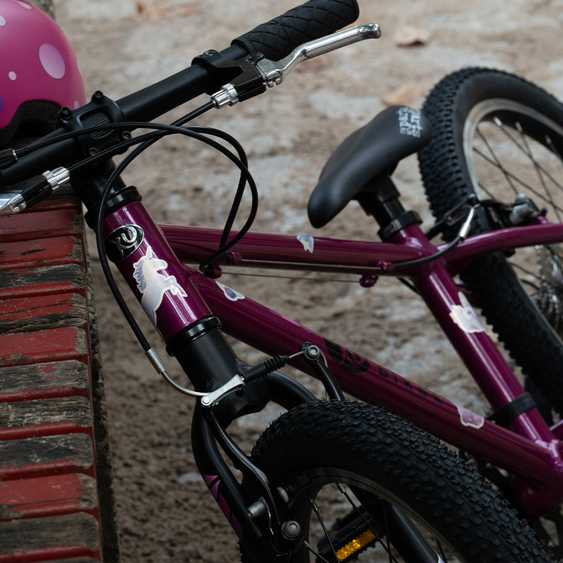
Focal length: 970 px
Operator: Looking at this photo, is the chrome brake lever at (295,57) farther from the camera than the down tube at (376,383)? (Y/N)
Robot: N
Operator: does the camera sit more than 300 mm from the unicorn sticker at (154,283)
(Y/N)
Robot: Y
Operator: How far would I have to move to get from the black plastic bracket at (233,73) to the down tube at (376,383) in a straight line in mm? Digits only.
Robot: 328
Operator: How far does the point at (337,451) lie from the point of view of this shot in mm? Digits only.
Robot: 734
Operator: What distance is the point at (45,275) from the camera at in mm? Digits only.
Robot: 812
